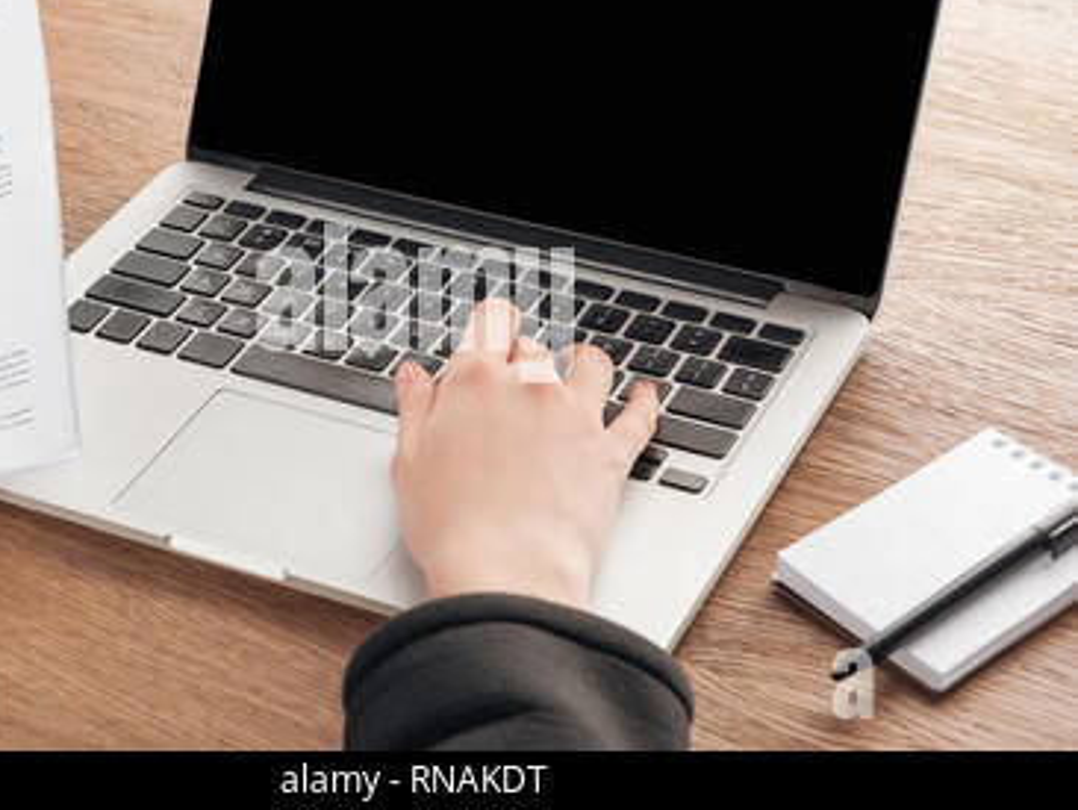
Q: What is the length of the laptop keyboard seen at (419, 316) at its widest or tallest, whichever is longer? Reply in plain English.
A: It comes to about 26.4 centimeters.
Q: Tell me the actual length of the laptop hinge seen at (516, 234). Reply in plain English.
A: About 21.6 centimeters, I think.
